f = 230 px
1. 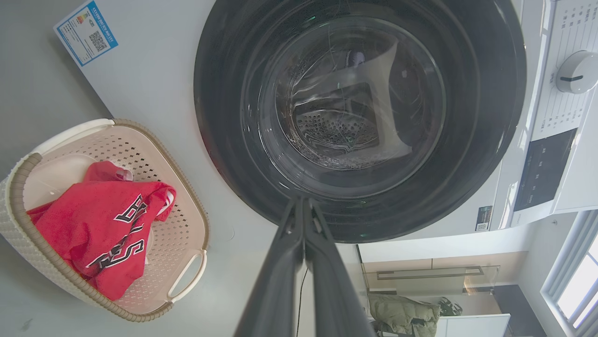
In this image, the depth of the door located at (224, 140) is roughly 351 mm.
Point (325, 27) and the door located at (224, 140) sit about 214 mm from each other.
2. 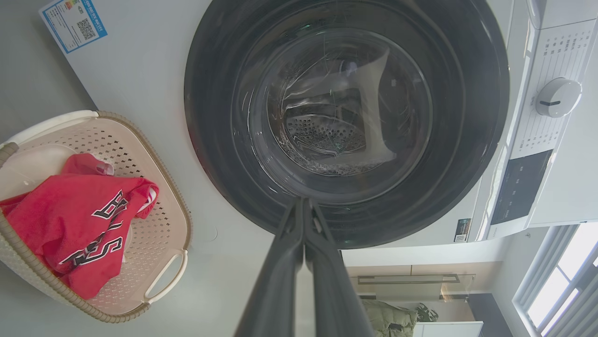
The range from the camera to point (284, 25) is 290 mm.
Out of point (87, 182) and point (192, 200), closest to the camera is point (87, 182).
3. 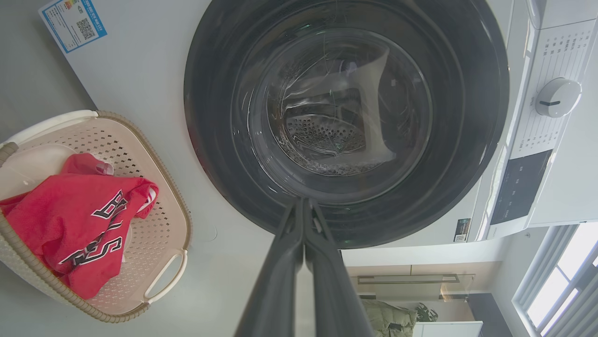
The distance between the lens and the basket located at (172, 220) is 417 mm.
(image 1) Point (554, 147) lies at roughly 316 mm from the camera.
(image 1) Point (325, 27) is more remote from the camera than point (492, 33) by 68 mm.
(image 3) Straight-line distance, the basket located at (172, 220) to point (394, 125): 423 mm.
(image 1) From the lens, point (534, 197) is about 367 mm away.
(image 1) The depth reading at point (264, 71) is 326 mm.
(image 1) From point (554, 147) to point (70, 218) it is 695 mm.
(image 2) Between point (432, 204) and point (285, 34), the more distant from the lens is point (432, 204).
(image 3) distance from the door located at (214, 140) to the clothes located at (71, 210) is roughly 218 mm
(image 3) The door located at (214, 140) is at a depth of 346 mm.
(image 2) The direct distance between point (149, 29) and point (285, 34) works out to 183 mm.
